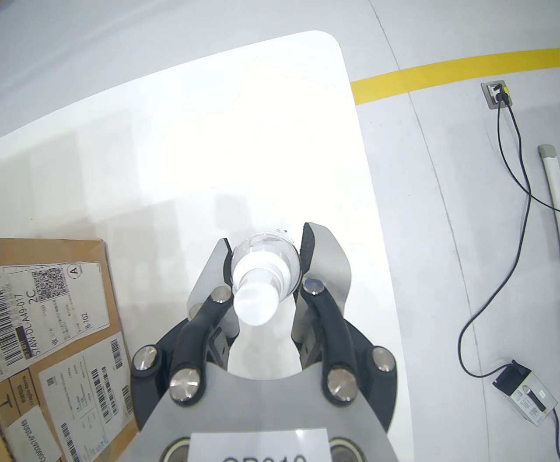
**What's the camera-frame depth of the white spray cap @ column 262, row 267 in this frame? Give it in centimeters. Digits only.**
8.8

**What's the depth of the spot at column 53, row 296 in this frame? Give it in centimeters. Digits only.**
19.2

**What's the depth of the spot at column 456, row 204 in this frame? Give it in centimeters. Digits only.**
72.2

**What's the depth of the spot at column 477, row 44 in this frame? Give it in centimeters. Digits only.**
77.0

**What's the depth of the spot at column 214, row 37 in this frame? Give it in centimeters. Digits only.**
92.2

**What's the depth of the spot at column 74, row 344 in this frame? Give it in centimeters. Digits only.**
20.3

